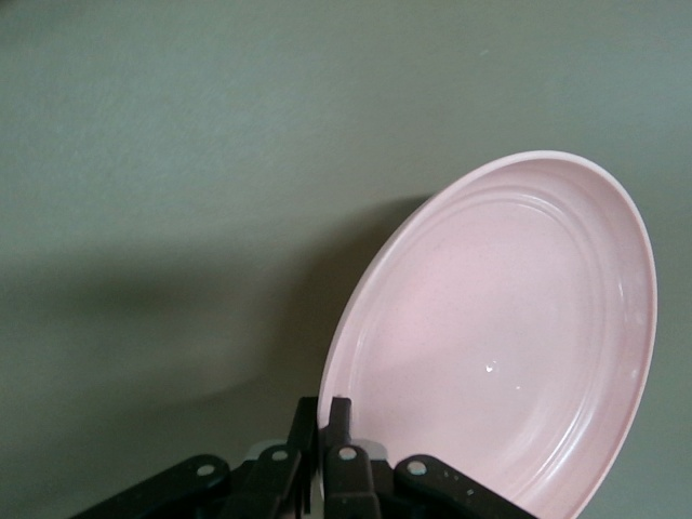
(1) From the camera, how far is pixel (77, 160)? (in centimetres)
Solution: About 16.6cm
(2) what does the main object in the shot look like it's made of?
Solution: smooth, glossy plastic or ceramic
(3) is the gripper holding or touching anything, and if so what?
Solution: yes, the edge of a pink plate
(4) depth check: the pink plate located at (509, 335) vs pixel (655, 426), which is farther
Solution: Pixel (655, 426)
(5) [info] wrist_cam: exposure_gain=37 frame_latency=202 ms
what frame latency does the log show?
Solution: the log shows a frame latency of 202 ms.
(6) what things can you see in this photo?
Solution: pink plate, black gripper, grey-green surface
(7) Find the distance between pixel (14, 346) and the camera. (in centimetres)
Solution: About 16.6cm
